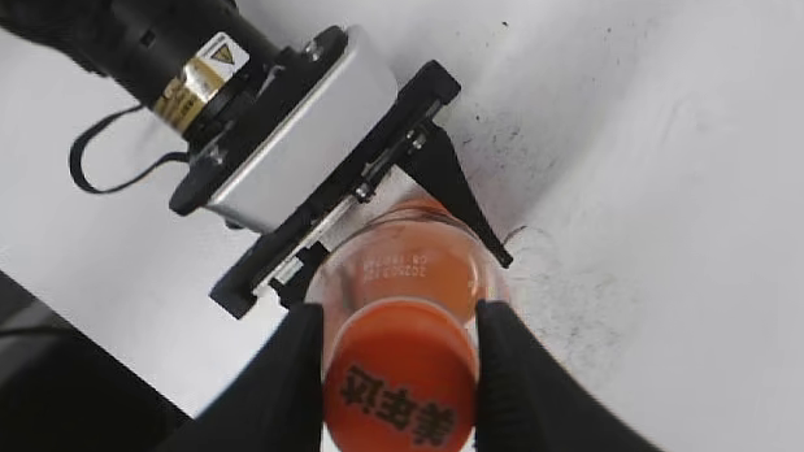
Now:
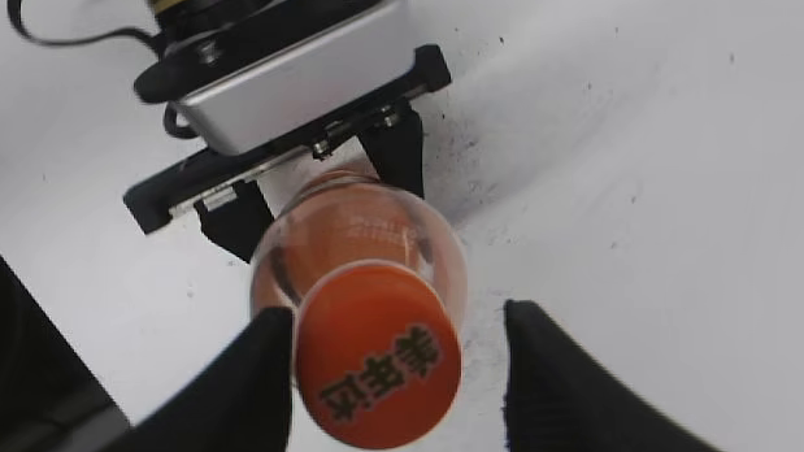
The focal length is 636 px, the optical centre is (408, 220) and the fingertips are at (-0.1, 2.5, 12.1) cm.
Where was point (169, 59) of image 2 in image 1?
[192, 171]
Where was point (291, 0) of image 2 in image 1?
[273, 82]
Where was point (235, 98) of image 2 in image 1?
[250, 185]
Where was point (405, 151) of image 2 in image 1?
[442, 167]
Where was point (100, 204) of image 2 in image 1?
[199, 310]
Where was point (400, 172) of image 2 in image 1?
[444, 188]
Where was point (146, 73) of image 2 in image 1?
[177, 190]
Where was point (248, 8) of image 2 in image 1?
[249, 100]
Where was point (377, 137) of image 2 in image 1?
[411, 163]
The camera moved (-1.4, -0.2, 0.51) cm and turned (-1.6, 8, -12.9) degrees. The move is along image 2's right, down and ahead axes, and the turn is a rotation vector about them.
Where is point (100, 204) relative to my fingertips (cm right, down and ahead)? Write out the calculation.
Same point in image 1: (199, 310)
Lens distortion: too large to triangulate
Depth ~ 33.3 cm
Right of the camera = (x - centre x) * depth / focal length = (100 - 408) * 33.3 / 636 = -16.1 cm
Down from the camera = (y - centre y) * depth / focal length = (204 - 220) * 33.3 / 636 = -0.8 cm
From the fingertips = (right, down, depth) - fingertips = (-16.1, -0.8, 33.3) - (-0.1, 2.5, 12.1) = (-16.0, -3.3, 21.2) cm
Between the fingers? no
